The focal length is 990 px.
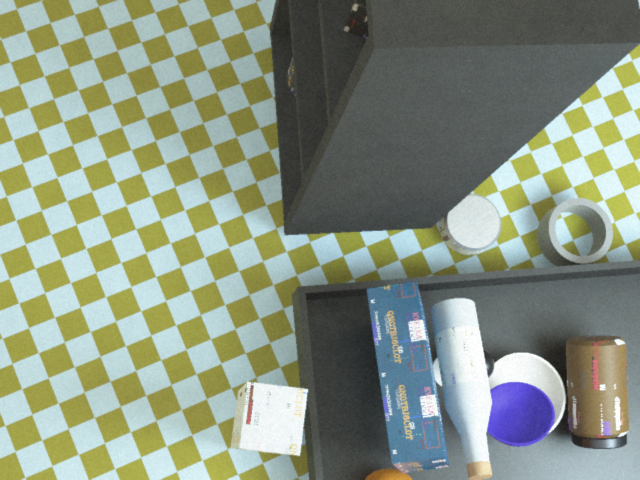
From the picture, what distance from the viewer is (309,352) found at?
1.305 m

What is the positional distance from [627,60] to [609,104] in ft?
0.266

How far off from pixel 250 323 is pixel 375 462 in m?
0.257

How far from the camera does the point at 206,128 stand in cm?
142.6

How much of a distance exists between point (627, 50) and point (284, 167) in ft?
2.253

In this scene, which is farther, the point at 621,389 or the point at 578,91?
the point at 621,389

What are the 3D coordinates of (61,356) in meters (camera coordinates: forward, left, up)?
(1.334, 0.348, -0.157)

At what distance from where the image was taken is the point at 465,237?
4.622 ft

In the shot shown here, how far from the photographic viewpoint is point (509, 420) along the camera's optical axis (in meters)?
1.349

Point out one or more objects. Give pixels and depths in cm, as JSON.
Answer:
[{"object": "box", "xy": [407, 378], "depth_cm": 118.3}]

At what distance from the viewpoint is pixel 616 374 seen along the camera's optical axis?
1.333 meters

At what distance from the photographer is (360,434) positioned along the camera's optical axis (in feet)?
4.475

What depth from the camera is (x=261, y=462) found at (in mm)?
1341

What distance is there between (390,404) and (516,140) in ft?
1.166

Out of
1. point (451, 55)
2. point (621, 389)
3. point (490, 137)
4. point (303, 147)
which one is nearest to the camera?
point (451, 55)

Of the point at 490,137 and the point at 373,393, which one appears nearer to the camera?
the point at 490,137

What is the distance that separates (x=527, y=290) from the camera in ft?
4.720

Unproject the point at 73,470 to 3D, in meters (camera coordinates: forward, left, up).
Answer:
(1.307, 0.325, -0.304)
